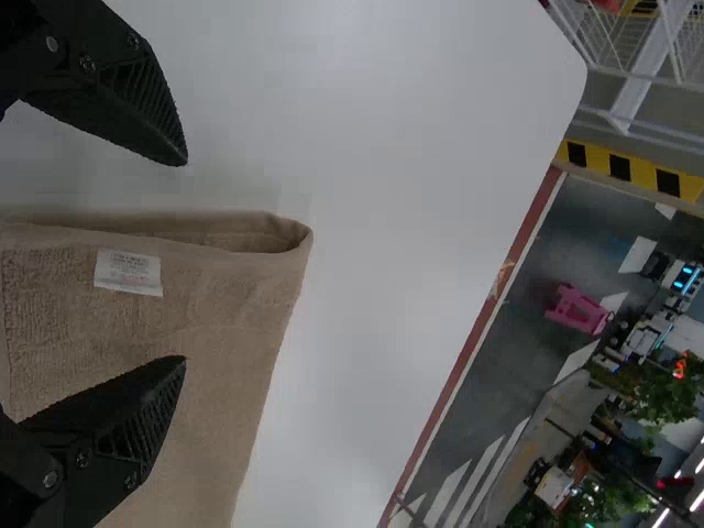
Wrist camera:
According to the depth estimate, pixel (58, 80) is 11.9 centimeters from the camera.
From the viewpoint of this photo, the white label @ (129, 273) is 20.8 centimeters away.
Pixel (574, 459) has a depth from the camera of 1000.2 centimeters.
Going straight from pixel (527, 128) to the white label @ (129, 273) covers 39.0 centimeters.
